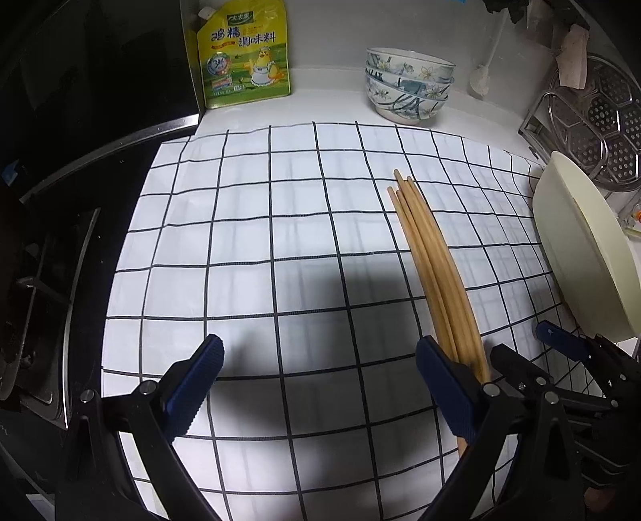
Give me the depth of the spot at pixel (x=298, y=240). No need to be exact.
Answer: 18 cm
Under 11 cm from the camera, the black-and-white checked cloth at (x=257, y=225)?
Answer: no
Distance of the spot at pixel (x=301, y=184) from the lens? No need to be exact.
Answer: 20 cm
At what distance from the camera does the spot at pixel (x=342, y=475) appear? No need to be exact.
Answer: 11 cm
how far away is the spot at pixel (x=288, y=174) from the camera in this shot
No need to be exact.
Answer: 21 cm
